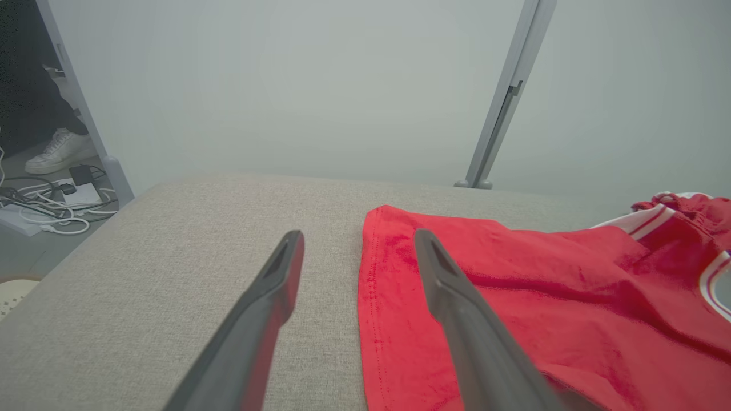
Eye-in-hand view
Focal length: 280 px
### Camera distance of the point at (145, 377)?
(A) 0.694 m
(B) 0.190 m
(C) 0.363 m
(B) 0.190 m

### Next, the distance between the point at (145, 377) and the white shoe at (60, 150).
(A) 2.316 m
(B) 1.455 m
(B) 1.455 m

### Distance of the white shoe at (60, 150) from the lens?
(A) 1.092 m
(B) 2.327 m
(A) 1.092 m

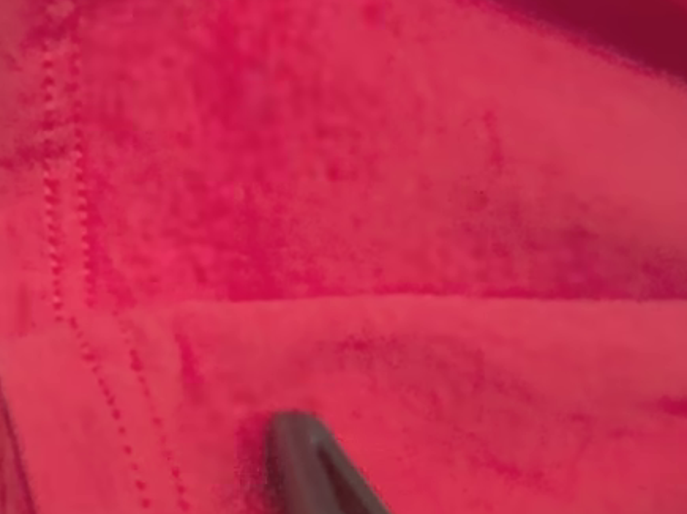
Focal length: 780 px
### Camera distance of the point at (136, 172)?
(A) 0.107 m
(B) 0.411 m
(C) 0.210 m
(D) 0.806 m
(A) 0.107 m

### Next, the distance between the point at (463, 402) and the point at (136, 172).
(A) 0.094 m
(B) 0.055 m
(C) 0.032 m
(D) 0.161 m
(B) 0.055 m

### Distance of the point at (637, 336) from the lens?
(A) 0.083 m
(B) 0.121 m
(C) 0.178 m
(B) 0.121 m

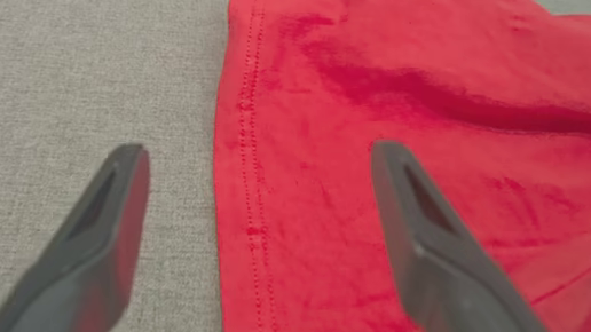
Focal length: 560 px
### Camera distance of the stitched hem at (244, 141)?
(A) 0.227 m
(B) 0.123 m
(A) 0.227 m

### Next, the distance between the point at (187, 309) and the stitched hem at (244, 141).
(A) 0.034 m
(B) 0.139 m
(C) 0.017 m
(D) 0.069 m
(D) 0.069 m

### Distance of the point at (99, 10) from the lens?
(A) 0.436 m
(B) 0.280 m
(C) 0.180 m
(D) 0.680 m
(B) 0.280 m

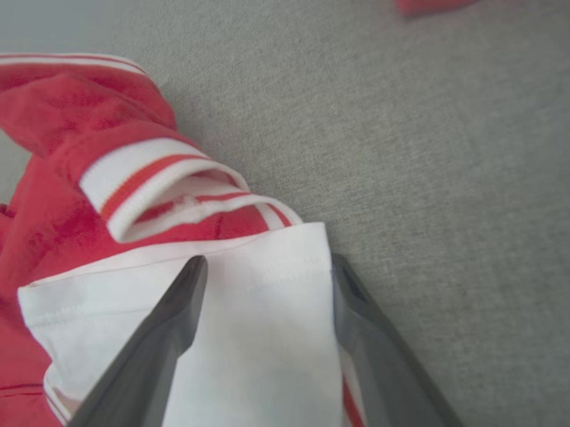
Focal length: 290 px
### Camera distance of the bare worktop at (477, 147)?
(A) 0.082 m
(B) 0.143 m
(A) 0.082 m

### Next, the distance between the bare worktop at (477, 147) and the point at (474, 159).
0.004 m

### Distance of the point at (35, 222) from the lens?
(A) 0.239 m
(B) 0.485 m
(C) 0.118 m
(C) 0.118 m

